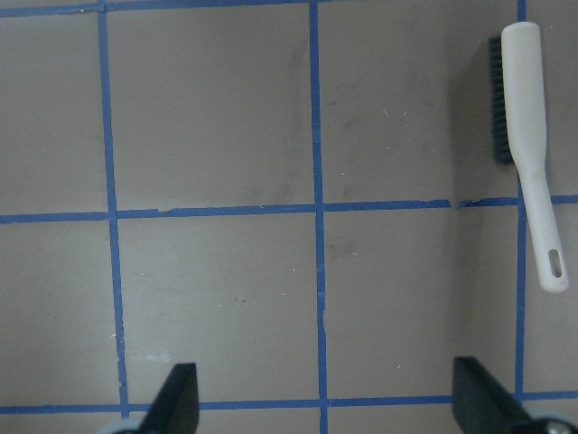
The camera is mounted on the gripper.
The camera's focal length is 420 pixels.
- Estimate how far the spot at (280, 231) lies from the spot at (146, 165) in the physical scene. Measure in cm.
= 17.4
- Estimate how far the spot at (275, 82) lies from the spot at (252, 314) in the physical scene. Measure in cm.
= 27.2
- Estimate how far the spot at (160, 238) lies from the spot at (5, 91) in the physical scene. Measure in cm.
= 24.5
